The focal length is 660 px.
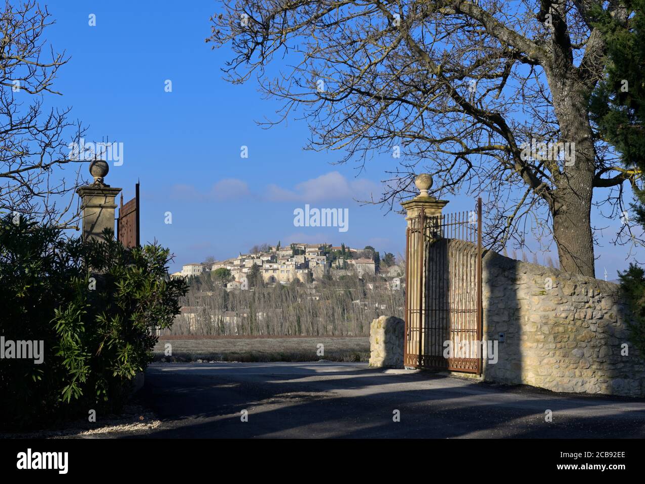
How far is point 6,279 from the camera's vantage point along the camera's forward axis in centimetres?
779

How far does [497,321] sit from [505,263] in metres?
1.12

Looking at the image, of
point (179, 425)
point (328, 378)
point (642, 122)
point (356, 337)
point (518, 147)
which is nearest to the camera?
point (179, 425)

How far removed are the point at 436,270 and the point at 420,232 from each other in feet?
2.97

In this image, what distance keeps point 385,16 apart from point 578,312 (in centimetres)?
758

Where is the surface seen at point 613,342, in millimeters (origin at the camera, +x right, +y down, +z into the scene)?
(5447, 1876, 12380)

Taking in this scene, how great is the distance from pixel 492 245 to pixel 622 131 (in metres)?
5.80

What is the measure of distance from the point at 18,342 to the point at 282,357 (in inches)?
541

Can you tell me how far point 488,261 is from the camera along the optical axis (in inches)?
507

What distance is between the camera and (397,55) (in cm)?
1458

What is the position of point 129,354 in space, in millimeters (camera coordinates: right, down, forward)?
(-2373, 1378, 8096)

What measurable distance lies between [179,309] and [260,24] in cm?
766

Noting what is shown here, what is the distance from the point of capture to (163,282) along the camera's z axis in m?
8.22

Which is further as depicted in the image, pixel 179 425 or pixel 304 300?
pixel 304 300

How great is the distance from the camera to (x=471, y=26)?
1581 centimetres

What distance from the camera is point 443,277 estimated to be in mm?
14108

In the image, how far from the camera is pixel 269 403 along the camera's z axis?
9420 millimetres

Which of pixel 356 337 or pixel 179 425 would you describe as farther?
pixel 356 337

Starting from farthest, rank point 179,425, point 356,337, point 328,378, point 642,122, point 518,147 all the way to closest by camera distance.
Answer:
point 356,337 > point 518,147 > point 328,378 > point 642,122 > point 179,425

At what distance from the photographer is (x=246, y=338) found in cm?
2709

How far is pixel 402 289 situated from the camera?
30.1 meters

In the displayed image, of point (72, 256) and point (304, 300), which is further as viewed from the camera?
point (304, 300)
